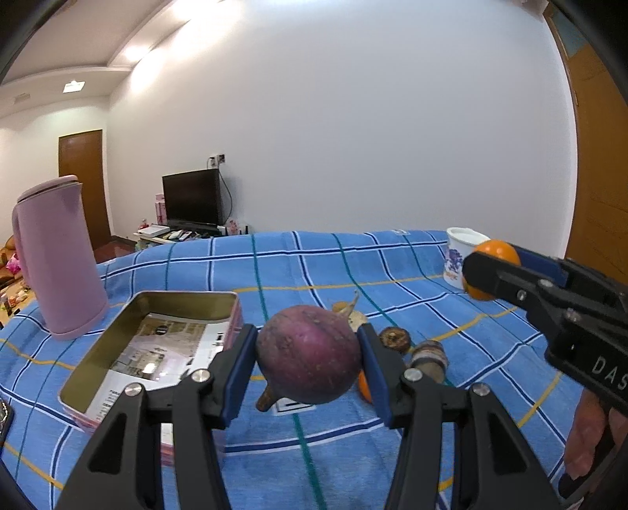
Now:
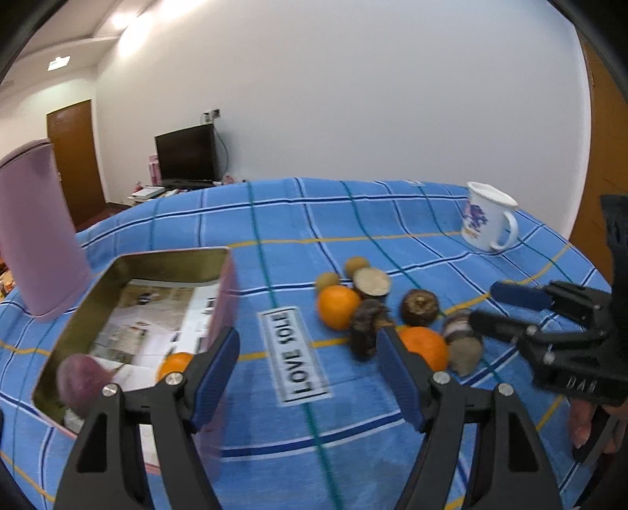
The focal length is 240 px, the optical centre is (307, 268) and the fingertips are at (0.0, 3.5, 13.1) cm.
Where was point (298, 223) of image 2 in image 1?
[294, 272]
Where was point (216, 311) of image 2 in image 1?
[225, 343]
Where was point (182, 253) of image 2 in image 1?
[195, 294]
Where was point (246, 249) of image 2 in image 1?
[249, 294]
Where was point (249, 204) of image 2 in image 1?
[253, 255]
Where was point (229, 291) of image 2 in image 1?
[235, 328]
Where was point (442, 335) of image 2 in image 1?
[409, 362]
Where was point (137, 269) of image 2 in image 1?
[156, 305]
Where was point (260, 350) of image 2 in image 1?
[260, 374]
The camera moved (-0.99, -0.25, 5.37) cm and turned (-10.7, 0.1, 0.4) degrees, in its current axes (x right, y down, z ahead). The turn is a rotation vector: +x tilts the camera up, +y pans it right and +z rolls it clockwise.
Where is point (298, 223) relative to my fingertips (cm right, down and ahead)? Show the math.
In image 1: (294, 272)
Lens distortion: small
With the camera's turn undone = (294, 272) rotated by (10.7, -0.1, -0.4) degrees = (293, 227)
Disparity in x = 293 - 298 = -5 px, too small to triangulate
Estimated depth ≈ 33.6 cm
Right of the camera = (x - centre x) · depth / focal length = (298 - 307) · 33.6 / 240 = -1.3 cm
Down from the camera = (y - centre y) · depth / focal length = (223 - 268) · 33.6 / 240 = -6.3 cm
Offset = (right, down, depth) - fingertips = (-1.3, -6.3, 33.6) - (0.0, 3.5, 13.1) = (-1.3, -9.8, 20.5) cm
If I closed now, would that point be between the fingertips? no
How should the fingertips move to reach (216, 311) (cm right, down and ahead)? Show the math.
In image 1: (225, 343)
Lens distortion: too large to triangulate
Estimated depth ≈ 15.8 cm
Right of the camera ≈ -6.4 cm
Down from the camera ≈ 3.0 cm
Offset = (right, down, depth) - fingertips = (-6.4, 3.0, 15.8) - (0.0, 3.5, 13.1) = (-6.4, -0.5, 2.7) cm
If I closed now, would that point be between the fingertips? no
